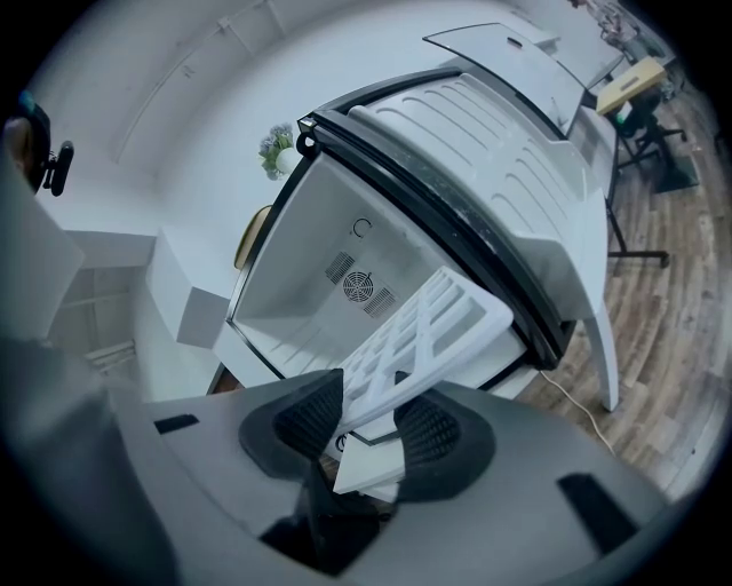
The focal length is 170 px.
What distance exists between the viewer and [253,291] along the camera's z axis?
0.298m

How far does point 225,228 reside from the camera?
655mm

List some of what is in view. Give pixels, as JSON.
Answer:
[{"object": "shelf", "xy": [419, 339]}]

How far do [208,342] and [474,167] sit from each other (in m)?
1.195

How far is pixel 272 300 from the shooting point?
383 mm

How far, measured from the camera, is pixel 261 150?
1.121ft

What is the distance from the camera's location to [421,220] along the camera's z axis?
179mm

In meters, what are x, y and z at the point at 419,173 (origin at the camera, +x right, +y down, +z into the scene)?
(0.048, -0.106, 0.135)

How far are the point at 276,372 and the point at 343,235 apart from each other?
348 mm

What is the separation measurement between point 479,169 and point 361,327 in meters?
0.425

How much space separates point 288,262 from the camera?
1.087ft

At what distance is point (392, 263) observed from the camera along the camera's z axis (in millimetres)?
407

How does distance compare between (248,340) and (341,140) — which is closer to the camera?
(341,140)

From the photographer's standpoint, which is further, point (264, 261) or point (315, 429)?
point (264, 261)

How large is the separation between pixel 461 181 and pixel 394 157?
0.067 m

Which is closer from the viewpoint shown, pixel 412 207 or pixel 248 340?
pixel 412 207

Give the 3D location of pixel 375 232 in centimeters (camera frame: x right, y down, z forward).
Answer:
(2.2, -13.5, 39.6)

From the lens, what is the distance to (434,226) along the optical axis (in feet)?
0.511
